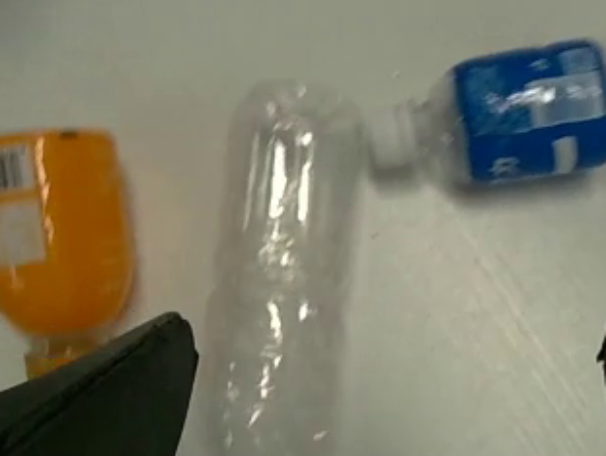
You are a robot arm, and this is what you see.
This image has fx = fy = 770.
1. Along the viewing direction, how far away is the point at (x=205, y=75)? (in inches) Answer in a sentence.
The camera sees the point at (x=205, y=75) at a depth of 16.9 inches.
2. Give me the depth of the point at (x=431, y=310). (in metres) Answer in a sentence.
From the lens, the point at (x=431, y=310) is about 0.381 metres away.
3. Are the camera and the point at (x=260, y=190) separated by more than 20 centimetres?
yep
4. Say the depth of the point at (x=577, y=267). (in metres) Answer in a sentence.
The distance from the camera to the point at (x=577, y=267) is 0.375 metres.
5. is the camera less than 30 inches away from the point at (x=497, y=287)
yep
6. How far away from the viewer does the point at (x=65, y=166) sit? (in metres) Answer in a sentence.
The z-distance from the camera to the point at (x=65, y=166) is 0.353 metres.
